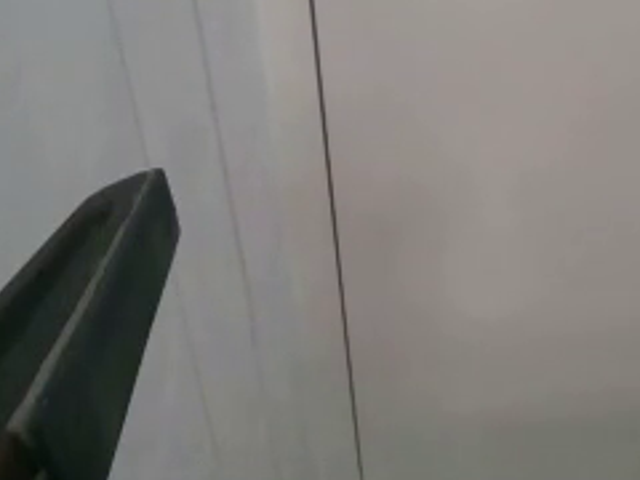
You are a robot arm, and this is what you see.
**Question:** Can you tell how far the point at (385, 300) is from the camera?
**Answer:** approx. 65.0cm

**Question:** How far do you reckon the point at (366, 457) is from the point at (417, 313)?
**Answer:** approx. 16.7cm

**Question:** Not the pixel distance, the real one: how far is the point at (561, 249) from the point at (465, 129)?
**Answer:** approx. 12.2cm

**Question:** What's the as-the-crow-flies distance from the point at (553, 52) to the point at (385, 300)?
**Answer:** approx. 22.5cm

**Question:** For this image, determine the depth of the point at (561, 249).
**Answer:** approx. 61.2cm

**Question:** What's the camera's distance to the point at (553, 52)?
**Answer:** approx. 52.7cm

